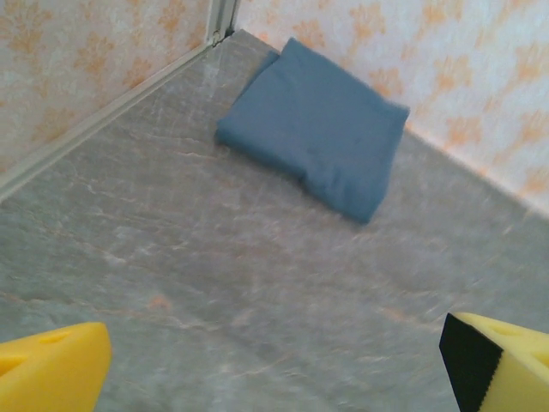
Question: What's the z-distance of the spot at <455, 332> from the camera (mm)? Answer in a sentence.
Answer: The camera is 87 mm from the spot at <455, 332>.

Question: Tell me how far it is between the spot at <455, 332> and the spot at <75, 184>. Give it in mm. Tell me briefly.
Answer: Just about 345 mm.

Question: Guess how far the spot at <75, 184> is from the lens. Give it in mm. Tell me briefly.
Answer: Close to 329 mm.

